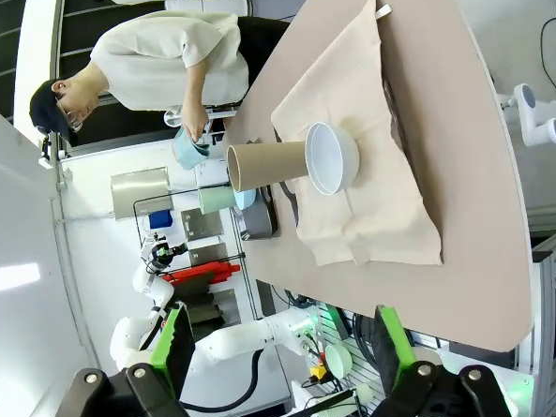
Estimate the camera's range to the beige mat seen at (x=376, y=194). A rough figure will do. Around 0.5 meters.
Taking depth into account, what's the distance between the spot at pixel (x=481, y=342) and the spot at pixel (x=105, y=161)? A rough figure will do. Around 4.7 meters.
Find the depth of the spot at pixel (x=107, y=364). A rough figure will do. Around 4.1 meters.
Tell me if the spot at pixel (x=236, y=243) is beyond 8.8 meters from the camera. Write 1 for yes and 0 for no. 0
Give me the range from the camera to the spot at pixel (x=52, y=310). A rough figure will do. Around 3.1 meters.
distance the spot at pixel (x=52, y=310) and the beige mat seen at (x=376, y=194)
A rough figure will do. Around 3.9 meters.
Does the camera see the spot at pixel (x=481, y=342) from a shorter distance than the spot at pixel (x=19, y=114)? Write 1 for yes and 0 for no. 1
